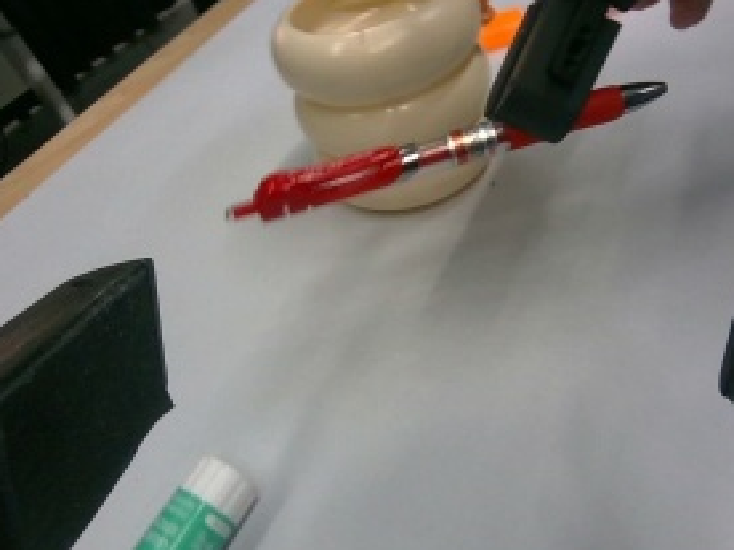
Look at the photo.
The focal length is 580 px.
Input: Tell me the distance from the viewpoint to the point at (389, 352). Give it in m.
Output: 0.251m
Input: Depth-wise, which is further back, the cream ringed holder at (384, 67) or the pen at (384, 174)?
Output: the cream ringed holder
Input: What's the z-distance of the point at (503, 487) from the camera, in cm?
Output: 19.9cm
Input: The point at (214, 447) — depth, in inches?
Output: 9.5in
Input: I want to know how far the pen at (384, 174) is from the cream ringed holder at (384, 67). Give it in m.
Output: 0.080m
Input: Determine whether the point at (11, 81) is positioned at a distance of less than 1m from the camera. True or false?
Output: false
